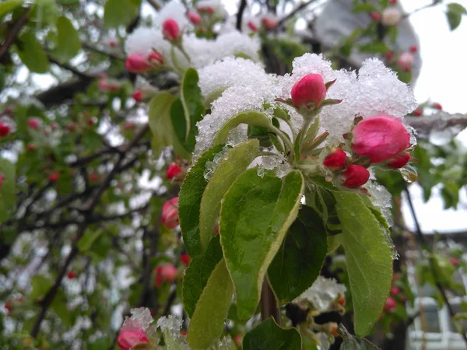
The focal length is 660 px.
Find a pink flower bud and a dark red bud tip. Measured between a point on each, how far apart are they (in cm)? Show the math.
Pink flower bud: at (380, 138), depth ≈ 20.2 cm
Dark red bud tip: at (356, 176), depth ≈ 20.3 cm
Difference across the image ≈ 1.4 cm
Depth difference = 20.3 - 20.2 = 0.1 cm
Straight-line distance = √(difference across the image² + depth difference²) = √(1.4² + 0.1²) = 1.4 cm
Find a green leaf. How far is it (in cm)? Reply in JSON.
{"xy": [256, 229], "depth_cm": 19.3}
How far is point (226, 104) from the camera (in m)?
0.24
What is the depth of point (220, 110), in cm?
23.6
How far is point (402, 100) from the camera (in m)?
0.21
